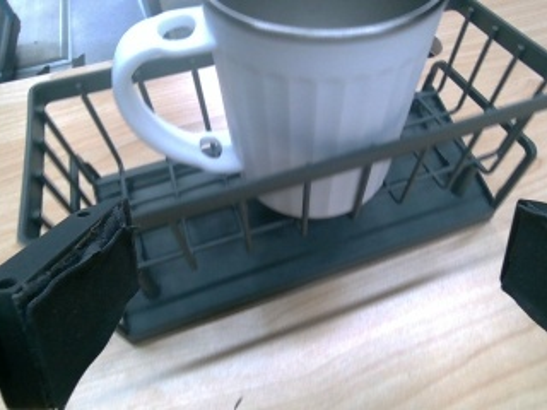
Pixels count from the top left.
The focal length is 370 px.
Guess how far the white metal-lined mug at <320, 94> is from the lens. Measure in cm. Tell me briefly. 12.2 cm or so.
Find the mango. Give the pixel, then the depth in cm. No mango in view, so I can't say.
